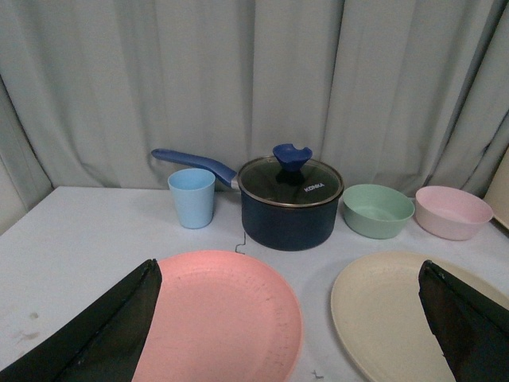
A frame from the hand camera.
the cream plate at (380, 322) vert. offset from the gripper's centerline, wrist cam = 25 cm down
gripper move toward the pink plate at (227, 322) = 4 cm to the left; 25 cm down; 17 cm forward
TCP to the cream plate at (380, 322) along tool axis = 17 cm
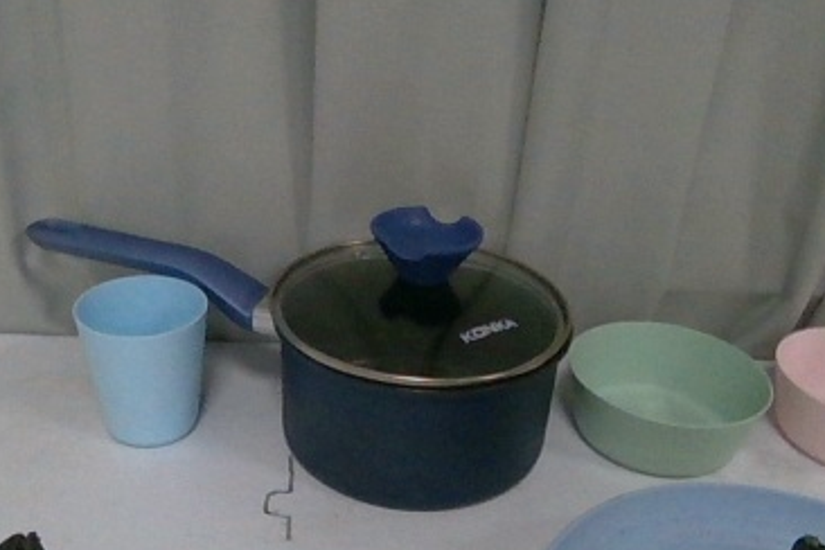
TCP to the light blue cup along tool axis = 36 cm
